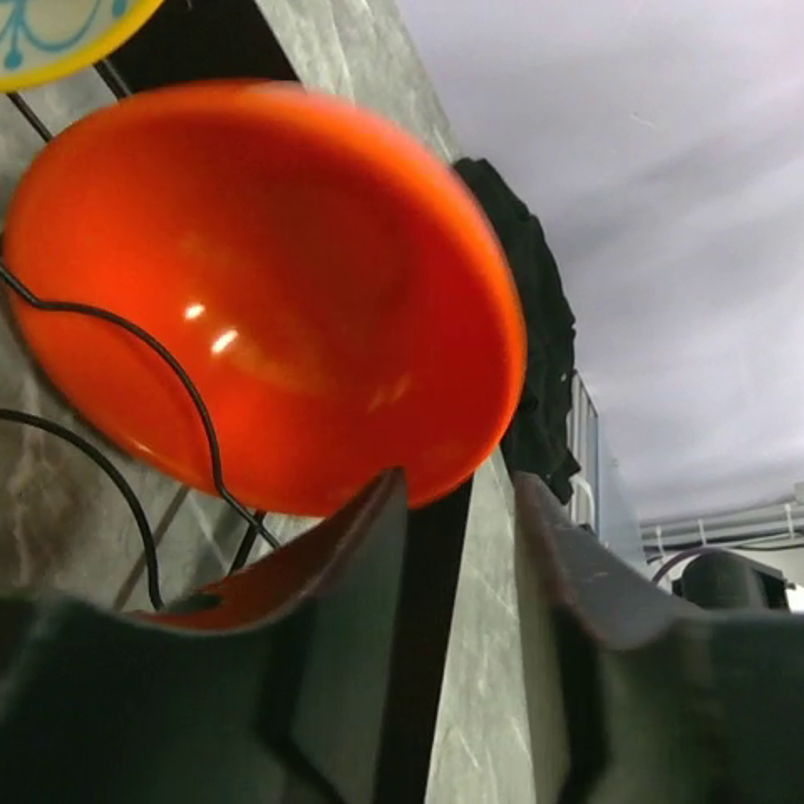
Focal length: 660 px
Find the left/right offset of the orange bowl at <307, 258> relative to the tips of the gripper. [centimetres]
Left 3.7 centimetres.
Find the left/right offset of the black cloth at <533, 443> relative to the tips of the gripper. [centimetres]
Right 3.8 centimetres.
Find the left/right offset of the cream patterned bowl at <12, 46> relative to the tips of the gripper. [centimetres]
Left 7.5 centimetres.
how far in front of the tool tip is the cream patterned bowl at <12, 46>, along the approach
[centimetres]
About 3.6 centimetres.
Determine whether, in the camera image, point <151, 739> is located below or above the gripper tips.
Below.
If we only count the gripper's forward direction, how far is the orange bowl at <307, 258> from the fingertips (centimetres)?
About 4.6 centimetres.
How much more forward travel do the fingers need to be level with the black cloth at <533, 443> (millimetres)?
About 202 millimetres.
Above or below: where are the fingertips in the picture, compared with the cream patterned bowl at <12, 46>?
Below.
